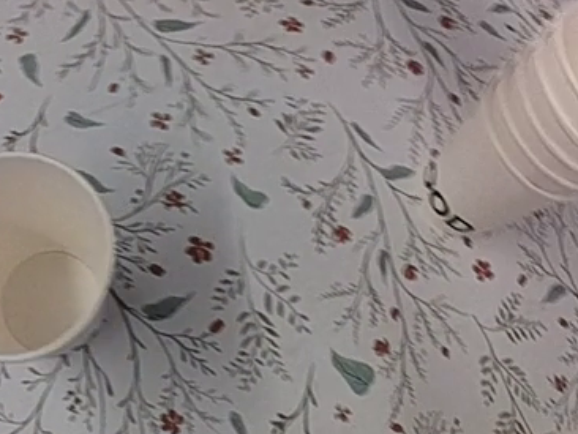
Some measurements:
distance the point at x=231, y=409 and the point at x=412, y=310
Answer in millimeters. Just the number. 135
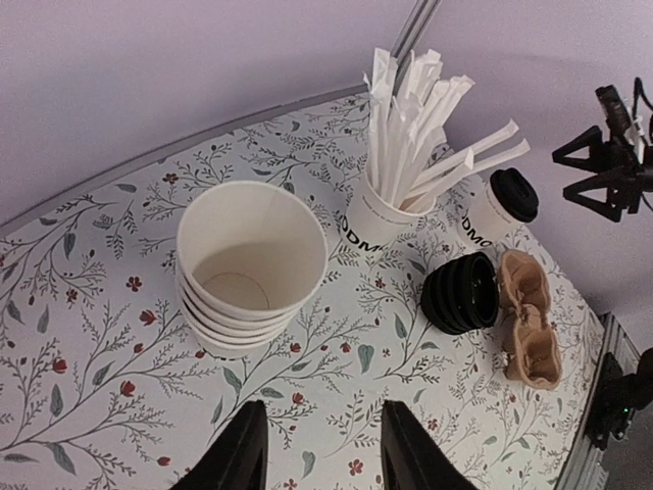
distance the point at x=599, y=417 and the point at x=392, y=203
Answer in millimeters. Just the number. 526
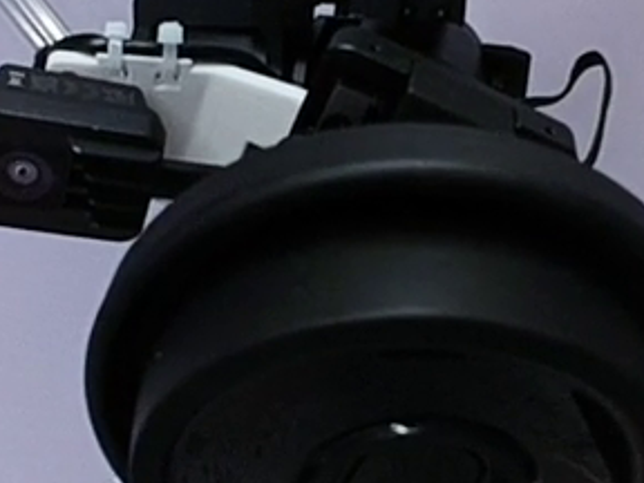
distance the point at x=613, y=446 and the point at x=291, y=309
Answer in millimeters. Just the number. 43
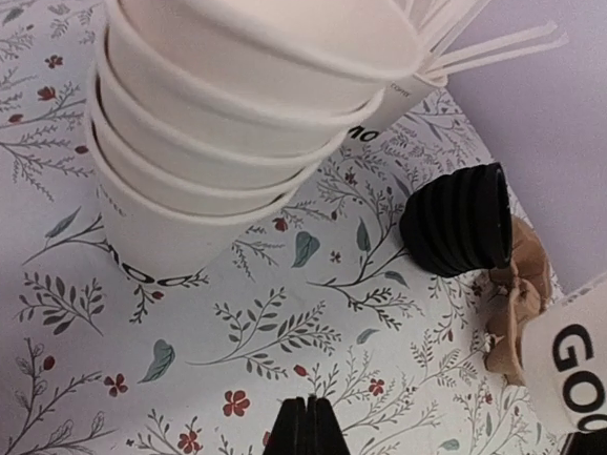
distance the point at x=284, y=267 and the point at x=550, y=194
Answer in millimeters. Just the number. 529
